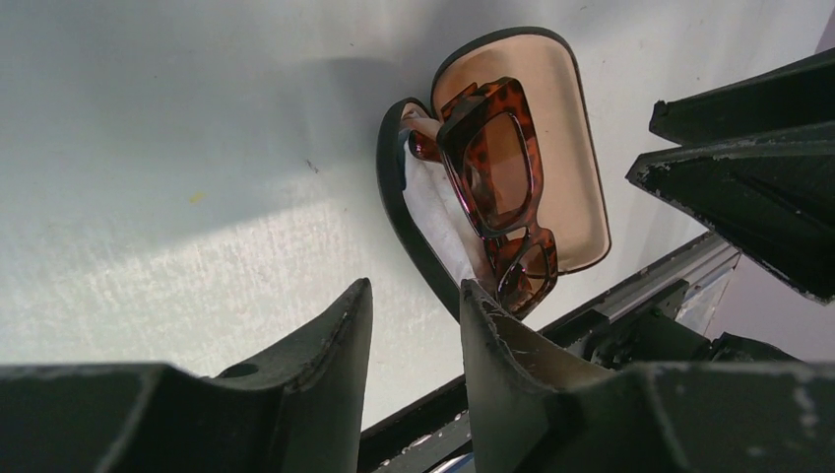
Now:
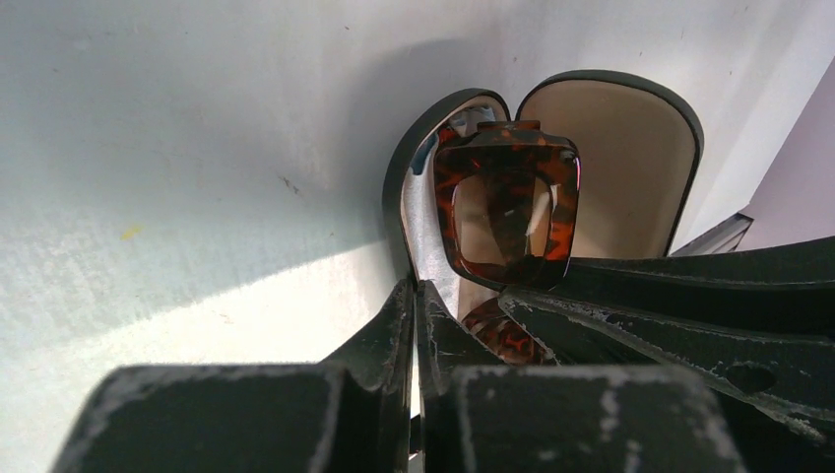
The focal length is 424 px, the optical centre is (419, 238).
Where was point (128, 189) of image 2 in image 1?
[196, 164]
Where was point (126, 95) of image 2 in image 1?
[198, 94]
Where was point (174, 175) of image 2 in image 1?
[228, 155]
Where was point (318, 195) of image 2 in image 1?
[333, 175]
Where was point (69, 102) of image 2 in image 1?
[162, 100]
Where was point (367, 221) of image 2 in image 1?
[373, 200]
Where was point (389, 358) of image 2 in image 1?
on the gripper
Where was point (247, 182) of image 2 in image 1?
[279, 162]
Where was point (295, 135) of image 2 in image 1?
[315, 126]
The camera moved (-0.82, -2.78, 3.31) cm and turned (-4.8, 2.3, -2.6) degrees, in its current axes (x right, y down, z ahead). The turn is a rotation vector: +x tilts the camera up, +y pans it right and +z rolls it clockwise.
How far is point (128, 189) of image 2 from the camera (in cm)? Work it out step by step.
In image 1: (196, 164)
Lens distortion: small
Without the rotation = (196, 164) rotated by (4.8, -2.3, 2.6) degrees = (174, 114)
Shift in y = 114 - 189 = -75 px
Pixels from centre = 114 - 238 = -124 px
Depth = (focal length · move down - pixels from centre · move ahead) / shift = (424 · (-2.78) - (-124) · 3.31) / (-75) = (-1178.72 - (-410.44)) / (-75) = -768.28 / (-75) = 10.2 cm
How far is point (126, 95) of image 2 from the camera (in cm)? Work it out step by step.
In image 1: (198, 94)
Lens distortion: small
Without the rotation = (198, 94) rotated by (4.8, -2.3, 2.6) degrees = (176, 38)
Shift in y = 38 - 95 = -57 px
Pixels from centre = 38 - 238 = -200 px
Depth = (focal length · move down - pixels from centre · move ahead) / shift = (424 · (-2.78) - (-200) · 3.31) / (-57) = (-1178.72 - (-662)) / (-57) = -516.72 / (-57) = 9.1 cm
